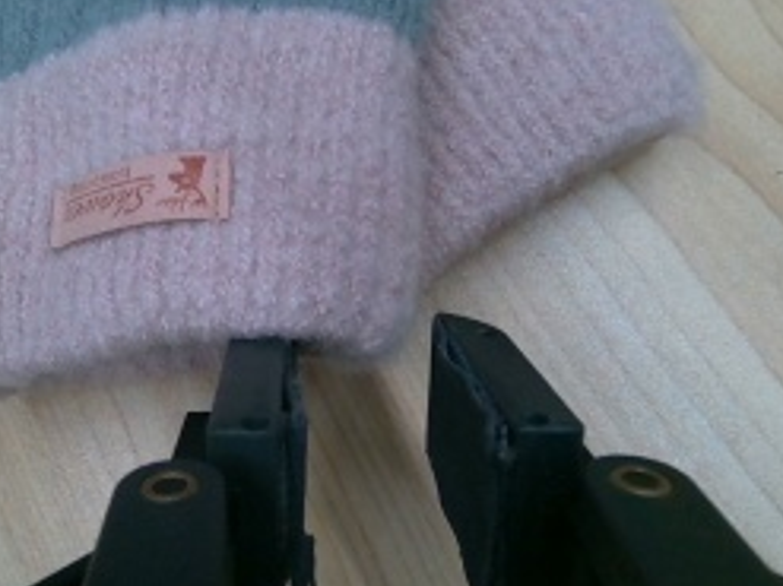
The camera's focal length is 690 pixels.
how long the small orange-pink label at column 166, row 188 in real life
3.0 centimeters
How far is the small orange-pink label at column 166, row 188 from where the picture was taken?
10.8 centimeters
